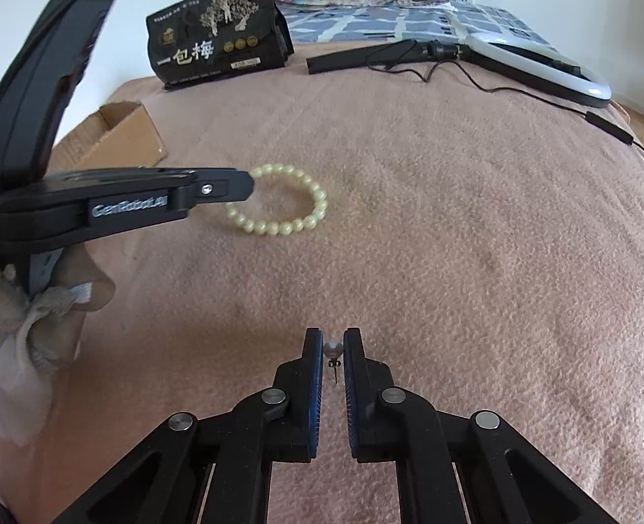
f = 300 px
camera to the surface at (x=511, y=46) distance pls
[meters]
0.355 meters
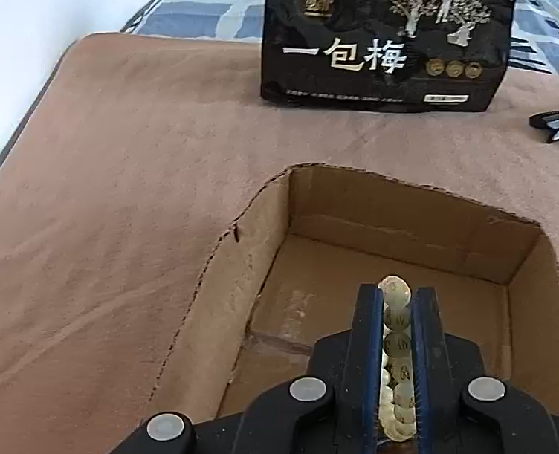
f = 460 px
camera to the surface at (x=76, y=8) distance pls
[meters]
0.452 meters
